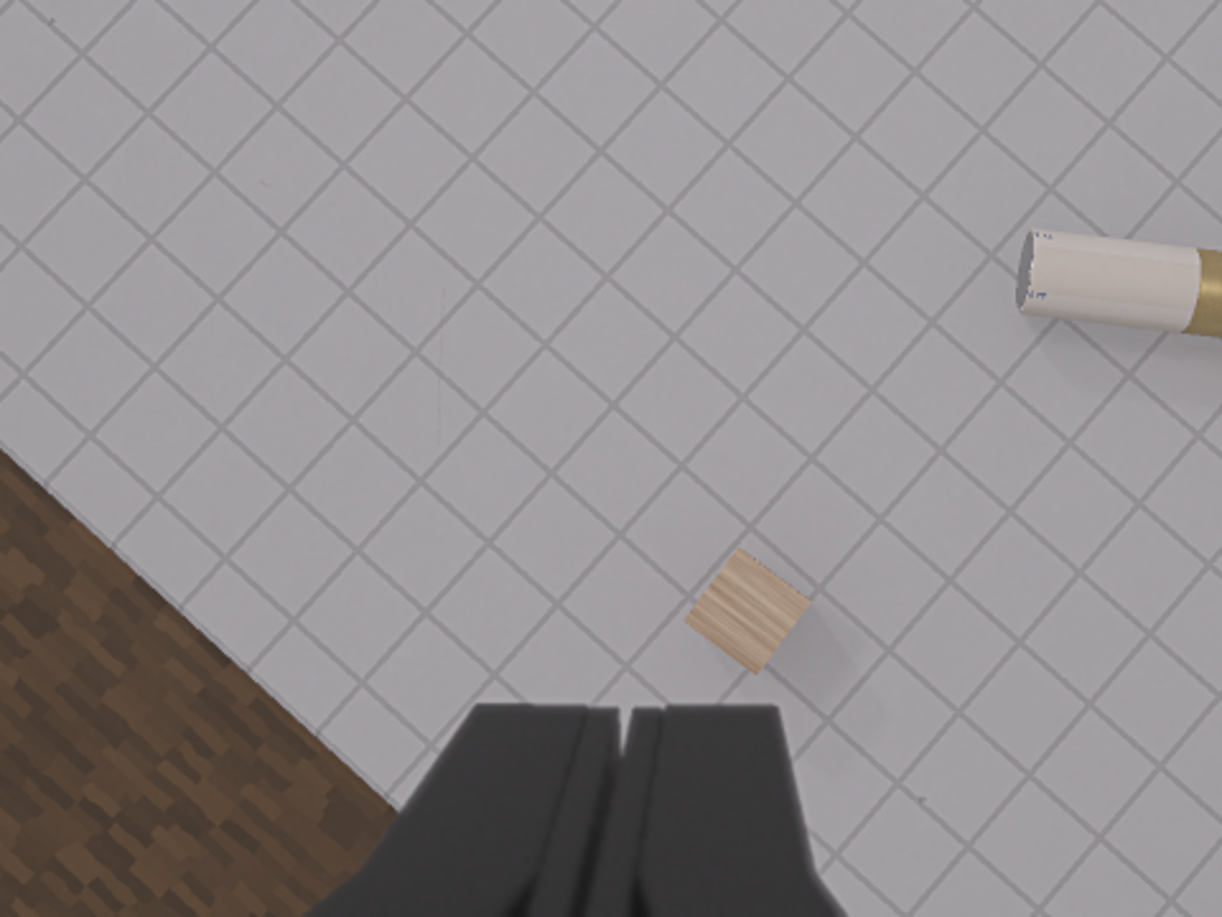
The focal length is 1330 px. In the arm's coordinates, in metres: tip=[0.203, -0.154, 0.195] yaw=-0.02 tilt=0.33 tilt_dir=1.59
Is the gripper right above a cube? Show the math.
Cube: pixel (747, 610)
Spot straight below the gripper: (721, 647)
Gap right in the image ≈ 0.006 m
Gap up in the image ≈ 0.007 m
Image right, in the arm's axes = (cos(yaw), sin(yaw)) = (cos(-0.02), sin(-0.02)) = (1.000, -0.020)
Image up, in the arm's axes = (-sin(yaw), cos(yaw)) = (0.020, 1.000)
Move = gap right * image right + gap up * image up = 0.006 * (1.000, -0.020) + 0.007 * (0.020, 1.000) = (0.006, 0.007) m
Target = tip + move = (0.203, -0.154) + (0.006, 0.007) = (0.209, -0.147) m
Distance to move = sqrt(0.006^2 + 0.007^2) = 0.009 m
Lined up (within 0.02 m)? 0.009 < 0.02, so yes
